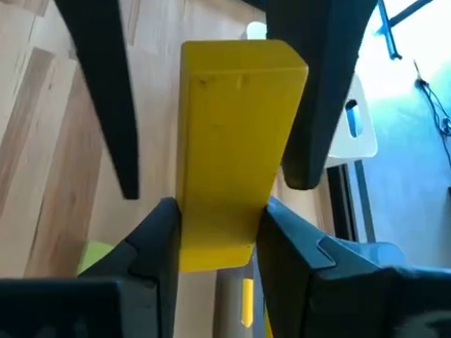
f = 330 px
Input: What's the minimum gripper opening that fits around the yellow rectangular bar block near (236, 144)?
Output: approx. 2.6 cm
